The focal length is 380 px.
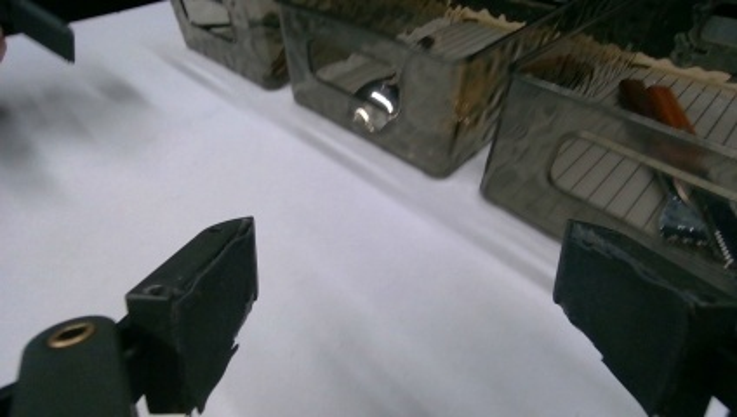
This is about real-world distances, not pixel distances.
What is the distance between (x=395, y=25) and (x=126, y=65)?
0.264 m

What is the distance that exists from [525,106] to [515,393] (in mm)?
121

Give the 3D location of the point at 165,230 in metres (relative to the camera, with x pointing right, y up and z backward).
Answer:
(-0.113, -0.012, -0.210)

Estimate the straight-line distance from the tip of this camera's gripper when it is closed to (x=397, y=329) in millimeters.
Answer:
71

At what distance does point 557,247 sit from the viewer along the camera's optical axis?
0.195 m

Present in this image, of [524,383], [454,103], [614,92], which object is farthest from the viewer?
[614,92]

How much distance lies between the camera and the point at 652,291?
67 mm

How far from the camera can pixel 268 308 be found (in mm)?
174

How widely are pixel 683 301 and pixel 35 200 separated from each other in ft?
1.009

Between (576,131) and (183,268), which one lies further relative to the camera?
(576,131)

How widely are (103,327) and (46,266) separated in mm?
186

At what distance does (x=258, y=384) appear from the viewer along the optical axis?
15.0cm

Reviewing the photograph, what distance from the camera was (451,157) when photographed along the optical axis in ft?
0.736

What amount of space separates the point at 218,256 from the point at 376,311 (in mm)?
110

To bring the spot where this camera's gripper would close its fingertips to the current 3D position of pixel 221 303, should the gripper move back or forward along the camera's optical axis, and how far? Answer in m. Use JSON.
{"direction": "back", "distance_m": 0.039}

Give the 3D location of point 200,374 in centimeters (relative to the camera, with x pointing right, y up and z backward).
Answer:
(-3.0, -2.9, -6.6)

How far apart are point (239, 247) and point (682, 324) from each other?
82 mm

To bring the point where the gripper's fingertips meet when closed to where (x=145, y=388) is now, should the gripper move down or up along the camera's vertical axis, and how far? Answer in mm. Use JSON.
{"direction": "down", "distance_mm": 23}

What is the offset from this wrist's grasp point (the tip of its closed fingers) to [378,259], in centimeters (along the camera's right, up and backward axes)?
(-0.4, -2.0, -8.0)

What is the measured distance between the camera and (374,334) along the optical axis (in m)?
0.164

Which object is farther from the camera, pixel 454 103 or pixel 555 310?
pixel 454 103

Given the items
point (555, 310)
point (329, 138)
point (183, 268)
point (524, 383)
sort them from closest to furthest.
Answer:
point (183, 268), point (524, 383), point (555, 310), point (329, 138)

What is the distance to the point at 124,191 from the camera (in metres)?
0.234

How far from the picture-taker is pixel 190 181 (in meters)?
0.239

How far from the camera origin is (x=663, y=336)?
0.212 ft

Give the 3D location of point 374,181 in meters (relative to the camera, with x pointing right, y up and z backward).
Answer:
(0.004, 0.017, -0.234)

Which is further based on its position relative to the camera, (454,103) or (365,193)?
(365,193)
